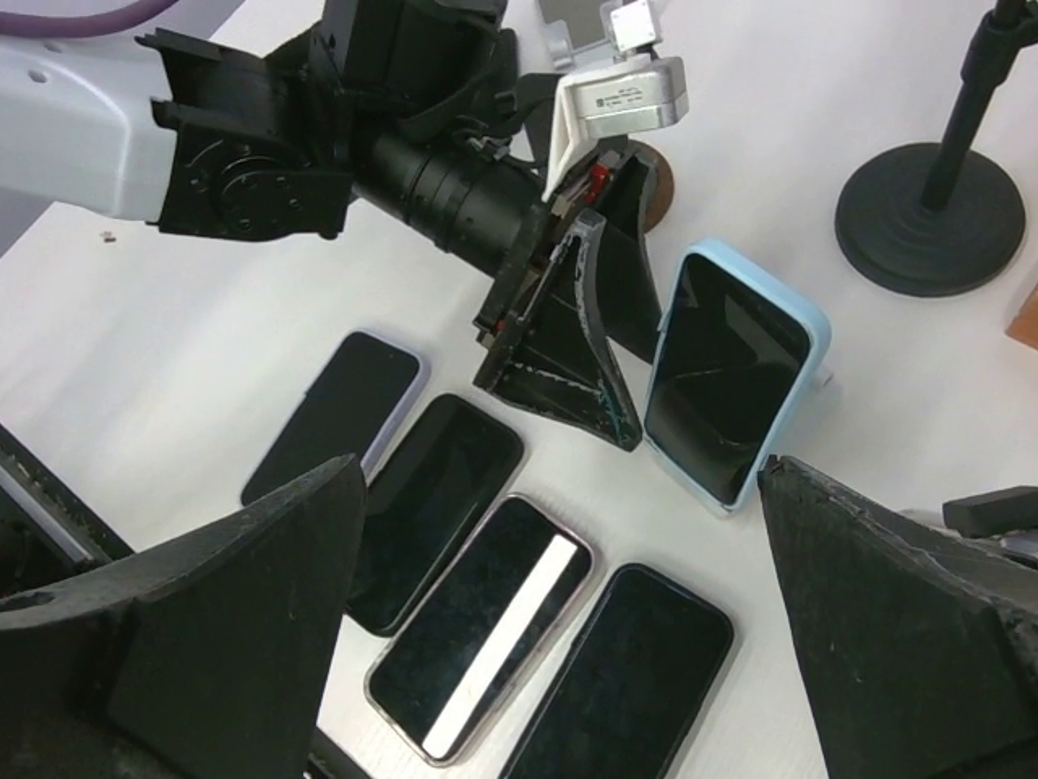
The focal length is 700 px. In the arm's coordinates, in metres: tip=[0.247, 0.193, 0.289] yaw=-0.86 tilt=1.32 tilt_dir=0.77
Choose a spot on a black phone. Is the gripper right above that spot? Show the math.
Black phone: pixel (359, 396)
Going straight down, the gripper lands at: (668, 620)
Error right in the image ≈ -0.203 m
Error up in the image ≈ 0.151 m
Image right, in the arm's axes = (cos(yaw), sin(yaw)) = (cos(-0.86), sin(-0.86)) = (0.652, -0.758)
Image up, in the arm's axes = (-sin(yaw), cos(yaw)) = (0.758, 0.652)
Move = error right * image right + error up * image up = -0.203 * (0.652, -0.758) + 0.151 * (0.758, 0.652) = (-0.018, 0.252) m
Goal = tip + move = (0.247, 0.193) + (-0.018, 0.252) = (0.229, 0.445) m
Length of the move = sqrt((-0.018)^2 + 0.252^2) = 0.253 m
Lined up (within 0.02 m)? 0.253 >= 0.02, so no
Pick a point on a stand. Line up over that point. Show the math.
Stand: pixel (933, 211)
Going straight down, the gripper lands at: (668, 620)
Error right in the image ≈ 0.182 m
Error up in the image ≈ 0.241 m
Image right, in the arm's axes = (cos(yaw), sin(yaw)) = (cos(-0.86), sin(-0.86)) = (0.652, -0.758)
Image up, in the arm's axes = (-sin(yaw), cos(yaw)) = (0.758, 0.652)
Move = error right * image right + error up * image up = 0.182 * (0.652, -0.758) + 0.241 * (0.758, 0.652) = (0.301, 0.019) m
Goal = tip + move = (0.247, 0.193) + (0.301, 0.019) = (0.548, 0.212) m
Length of the move = sqrt(0.301^2 + 0.019^2) = 0.302 m
Lined up before moving (within 0.02 m)? 0.302 >= 0.02, so no
